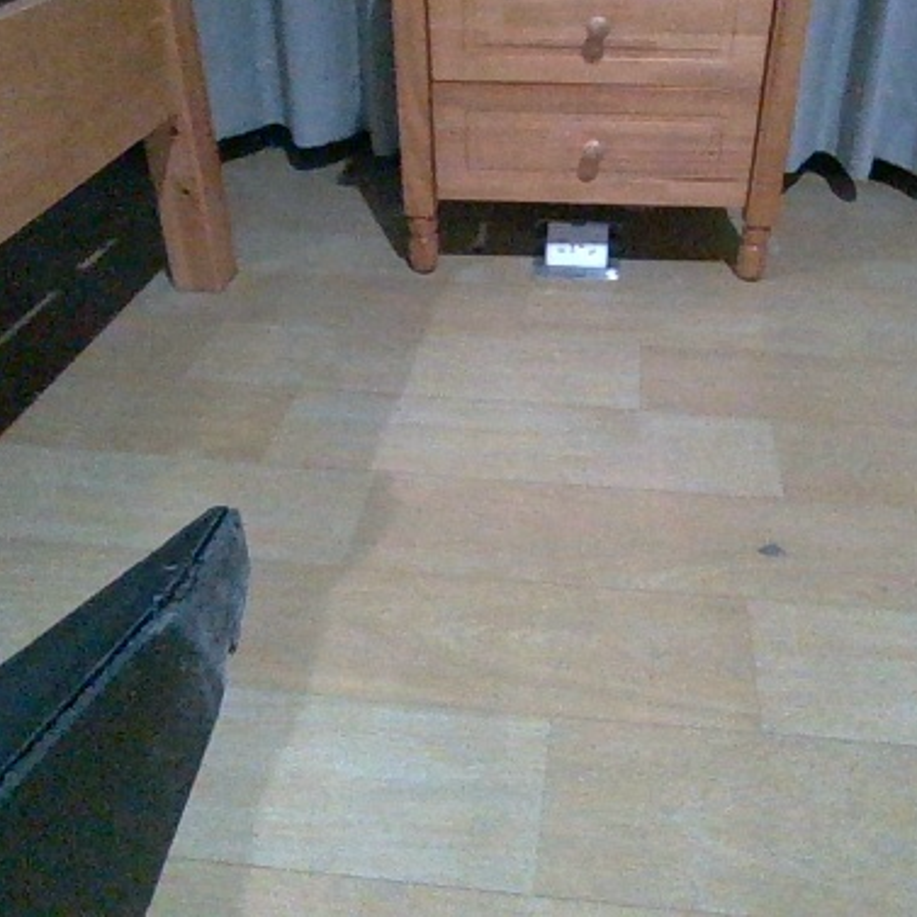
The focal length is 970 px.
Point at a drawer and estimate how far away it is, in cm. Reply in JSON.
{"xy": [519, 15], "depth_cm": 107.3}
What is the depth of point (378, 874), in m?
0.585
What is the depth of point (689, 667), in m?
0.722
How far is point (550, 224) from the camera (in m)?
1.305
